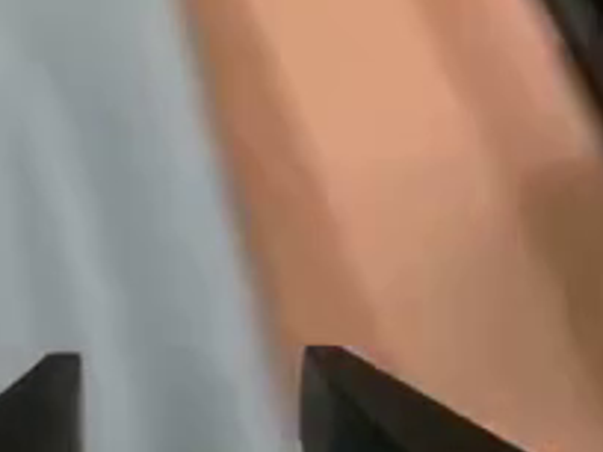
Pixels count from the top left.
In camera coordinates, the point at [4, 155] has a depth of 17.3 cm.
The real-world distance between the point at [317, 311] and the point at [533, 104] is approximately 6.0 cm.
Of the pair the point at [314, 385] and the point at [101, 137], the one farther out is the point at [101, 137].
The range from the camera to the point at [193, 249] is 17.3 cm.
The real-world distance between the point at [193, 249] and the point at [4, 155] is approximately 4.0 cm.
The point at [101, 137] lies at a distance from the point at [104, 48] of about 1.9 cm.
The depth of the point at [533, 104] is 19.5 cm.
